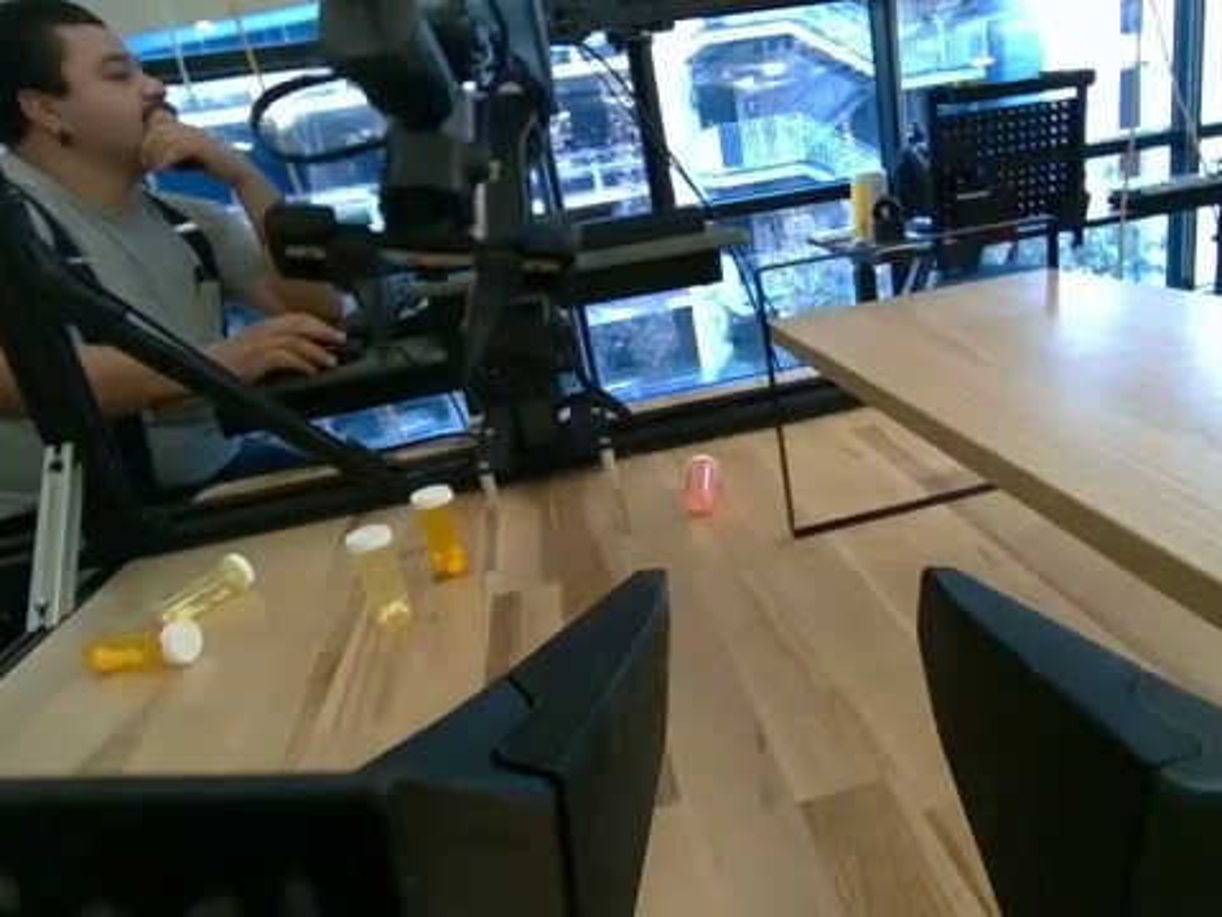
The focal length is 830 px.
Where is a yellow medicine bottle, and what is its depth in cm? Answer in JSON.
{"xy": [434, 500], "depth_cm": 57.2}
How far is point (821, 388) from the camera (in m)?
0.840
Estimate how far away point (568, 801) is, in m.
0.061
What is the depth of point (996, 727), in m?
0.084
